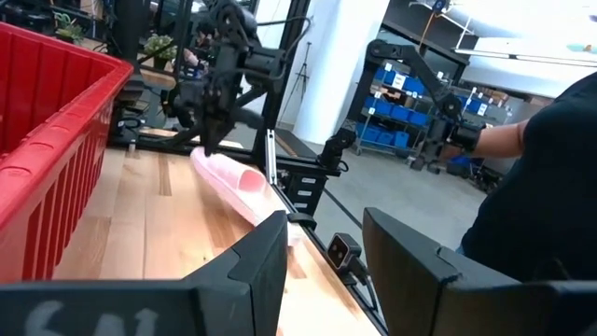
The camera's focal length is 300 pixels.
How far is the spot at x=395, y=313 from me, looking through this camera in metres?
0.08
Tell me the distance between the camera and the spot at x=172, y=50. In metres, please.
2.12
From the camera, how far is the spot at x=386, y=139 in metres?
5.56
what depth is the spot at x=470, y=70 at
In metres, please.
5.49
